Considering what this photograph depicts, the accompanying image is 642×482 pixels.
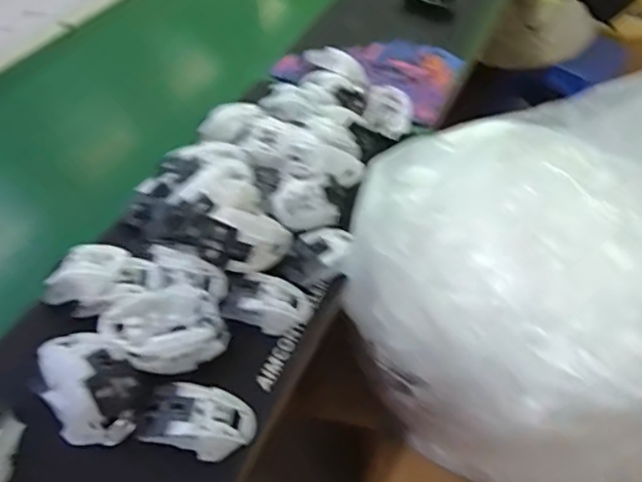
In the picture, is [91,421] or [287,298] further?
[287,298]

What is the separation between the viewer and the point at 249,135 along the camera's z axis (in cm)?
77.7

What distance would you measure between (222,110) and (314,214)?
203 millimetres

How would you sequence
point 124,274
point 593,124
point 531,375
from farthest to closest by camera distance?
point 593,124
point 124,274
point 531,375

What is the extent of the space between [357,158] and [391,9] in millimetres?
506

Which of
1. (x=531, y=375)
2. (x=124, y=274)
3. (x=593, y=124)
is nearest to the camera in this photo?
(x=531, y=375)

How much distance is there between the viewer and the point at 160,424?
1.812ft

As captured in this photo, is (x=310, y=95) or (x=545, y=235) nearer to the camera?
(x=545, y=235)

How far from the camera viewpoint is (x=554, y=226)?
2.137 ft

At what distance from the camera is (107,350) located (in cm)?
57.2

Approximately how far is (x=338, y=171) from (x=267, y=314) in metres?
0.239

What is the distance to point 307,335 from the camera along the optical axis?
658 mm

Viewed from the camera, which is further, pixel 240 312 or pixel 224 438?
pixel 240 312

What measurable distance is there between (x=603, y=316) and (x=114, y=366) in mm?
503

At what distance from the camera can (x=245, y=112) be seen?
2.605 feet

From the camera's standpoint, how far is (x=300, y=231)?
730 mm

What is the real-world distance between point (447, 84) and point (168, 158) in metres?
0.554

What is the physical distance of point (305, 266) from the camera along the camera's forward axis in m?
0.691

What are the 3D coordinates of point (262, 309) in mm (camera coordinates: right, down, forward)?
(-65, 77, 649)

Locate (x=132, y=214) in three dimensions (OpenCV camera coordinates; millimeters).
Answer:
(-240, -34, 733)

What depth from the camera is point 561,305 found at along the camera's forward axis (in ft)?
2.051

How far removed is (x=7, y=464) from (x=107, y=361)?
12.1 cm

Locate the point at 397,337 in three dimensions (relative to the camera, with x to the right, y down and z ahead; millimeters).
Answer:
(89, 113, 672)
